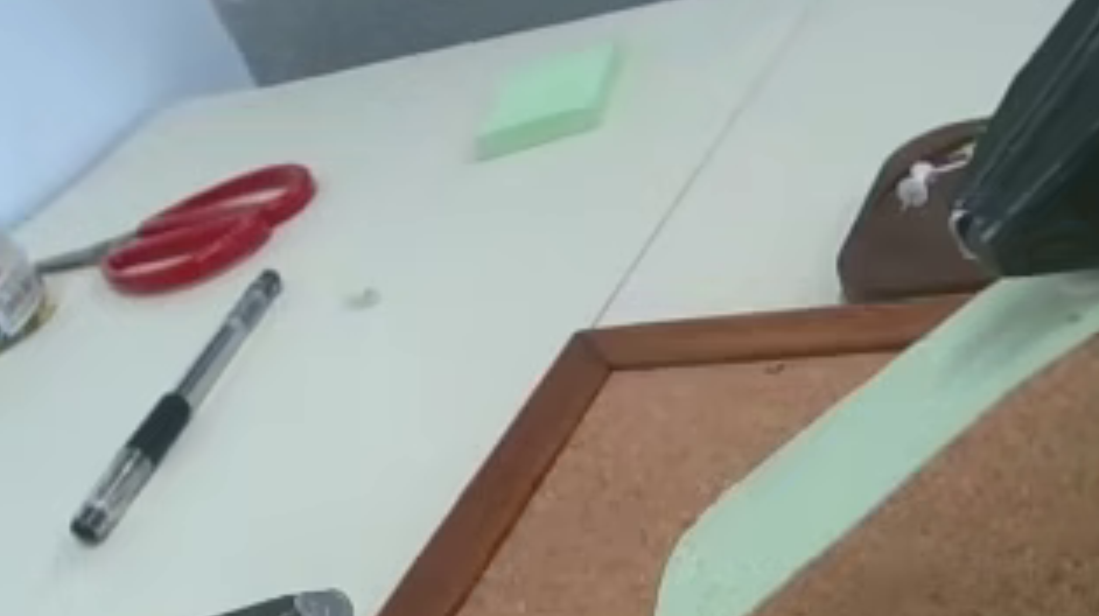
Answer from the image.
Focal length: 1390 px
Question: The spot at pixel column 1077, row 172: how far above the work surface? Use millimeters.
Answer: 112 millimetres.

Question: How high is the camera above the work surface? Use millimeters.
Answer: 170 millimetres.

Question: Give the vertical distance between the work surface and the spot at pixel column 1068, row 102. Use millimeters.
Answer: 117 millimetres.

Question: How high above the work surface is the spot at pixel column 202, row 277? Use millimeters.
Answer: 0 millimetres.

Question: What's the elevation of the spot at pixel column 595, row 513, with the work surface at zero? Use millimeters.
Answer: 16 millimetres.

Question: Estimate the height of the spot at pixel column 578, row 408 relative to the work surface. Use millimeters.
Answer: 16 millimetres.

